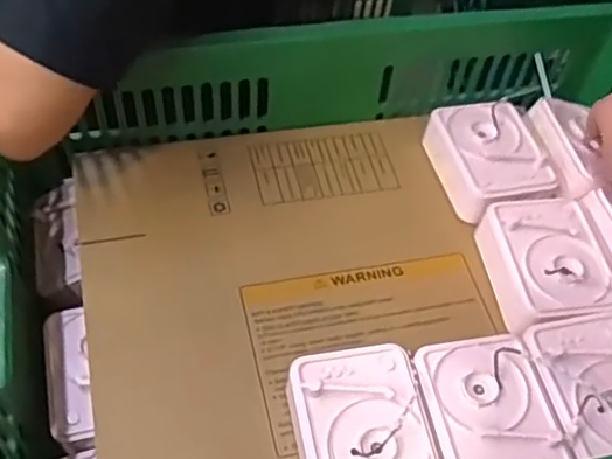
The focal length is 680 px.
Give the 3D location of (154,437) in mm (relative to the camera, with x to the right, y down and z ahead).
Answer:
(-120, 166, 527)

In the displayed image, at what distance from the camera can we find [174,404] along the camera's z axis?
54.4cm

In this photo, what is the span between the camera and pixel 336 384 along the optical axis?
20.19 inches

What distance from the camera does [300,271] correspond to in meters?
0.63

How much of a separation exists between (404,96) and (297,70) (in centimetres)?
12.9

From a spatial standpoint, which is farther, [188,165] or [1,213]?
[188,165]

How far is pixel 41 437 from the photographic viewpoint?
0.54m

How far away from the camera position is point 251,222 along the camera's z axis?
0.66 meters

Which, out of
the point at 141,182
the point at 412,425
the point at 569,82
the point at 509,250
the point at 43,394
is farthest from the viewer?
the point at 569,82

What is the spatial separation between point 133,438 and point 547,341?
0.34 metres

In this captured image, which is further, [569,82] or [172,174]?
[569,82]

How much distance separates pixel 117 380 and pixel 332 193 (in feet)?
0.92

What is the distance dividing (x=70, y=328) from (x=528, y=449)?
393mm

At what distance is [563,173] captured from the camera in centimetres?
68.6

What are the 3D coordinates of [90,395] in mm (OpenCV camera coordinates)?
(-175, 135, 541)

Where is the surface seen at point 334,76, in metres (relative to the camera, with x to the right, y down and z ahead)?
(0.029, -0.153, 0.709)

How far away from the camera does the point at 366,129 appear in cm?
74.9

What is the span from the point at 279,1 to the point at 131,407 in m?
0.86

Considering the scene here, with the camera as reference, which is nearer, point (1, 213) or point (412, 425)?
point (412, 425)

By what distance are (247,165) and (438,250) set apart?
0.21 metres

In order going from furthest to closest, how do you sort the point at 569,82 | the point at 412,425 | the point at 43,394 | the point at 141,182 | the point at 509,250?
the point at 569,82, the point at 141,182, the point at 509,250, the point at 43,394, the point at 412,425

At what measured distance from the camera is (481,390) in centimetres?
52.5

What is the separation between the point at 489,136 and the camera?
0.70m
